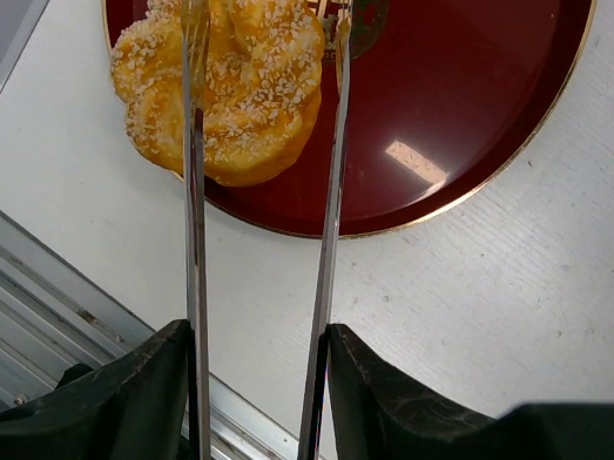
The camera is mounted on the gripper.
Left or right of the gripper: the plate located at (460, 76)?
For the plate located at (460, 76), it's right.
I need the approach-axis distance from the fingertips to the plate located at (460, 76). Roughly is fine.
That'd be 21 cm.
